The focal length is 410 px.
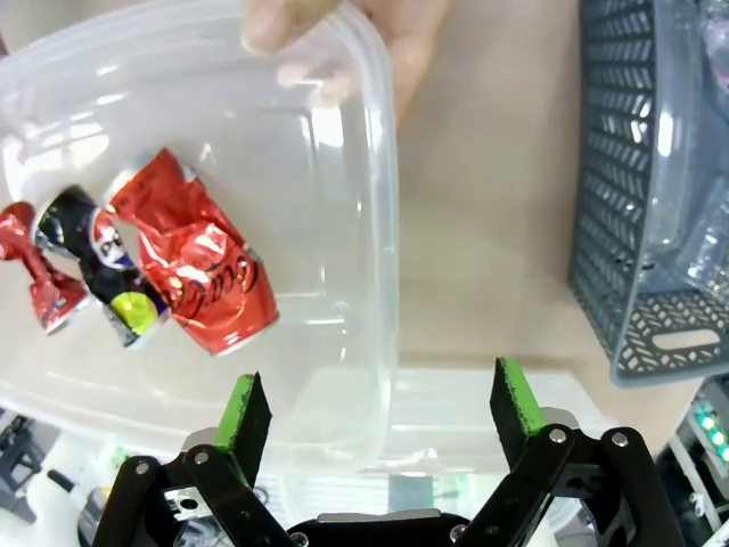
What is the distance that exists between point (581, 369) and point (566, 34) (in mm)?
335

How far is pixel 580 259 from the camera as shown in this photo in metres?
0.325

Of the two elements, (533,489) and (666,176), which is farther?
(666,176)

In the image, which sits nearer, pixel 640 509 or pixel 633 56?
pixel 640 509

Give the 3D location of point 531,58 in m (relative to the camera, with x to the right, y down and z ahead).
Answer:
(0.130, -0.174, 0.272)

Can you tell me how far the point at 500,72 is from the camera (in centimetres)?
28.0

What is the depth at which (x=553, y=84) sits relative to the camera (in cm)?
28.0

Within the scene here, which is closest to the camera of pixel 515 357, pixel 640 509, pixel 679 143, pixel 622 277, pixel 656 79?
pixel 640 509

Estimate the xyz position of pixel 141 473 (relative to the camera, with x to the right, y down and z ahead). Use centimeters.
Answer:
(-5.6, 4.8, 8.6)

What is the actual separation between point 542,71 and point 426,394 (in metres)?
0.302

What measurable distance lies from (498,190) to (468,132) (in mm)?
54

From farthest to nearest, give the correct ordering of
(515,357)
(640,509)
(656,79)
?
(515,357), (656,79), (640,509)

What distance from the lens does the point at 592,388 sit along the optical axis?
41.5cm

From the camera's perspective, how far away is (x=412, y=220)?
339mm

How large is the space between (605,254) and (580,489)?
23.4 cm

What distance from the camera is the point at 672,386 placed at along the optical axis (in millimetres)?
414

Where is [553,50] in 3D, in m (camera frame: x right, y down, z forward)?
(0.148, -0.182, 0.267)

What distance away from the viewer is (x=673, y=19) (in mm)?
213

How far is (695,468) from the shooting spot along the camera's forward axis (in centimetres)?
116.3

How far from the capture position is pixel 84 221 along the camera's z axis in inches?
8.46

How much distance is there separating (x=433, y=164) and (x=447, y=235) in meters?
0.062

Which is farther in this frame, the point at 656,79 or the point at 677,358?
the point at 677,358

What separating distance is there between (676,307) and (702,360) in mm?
87
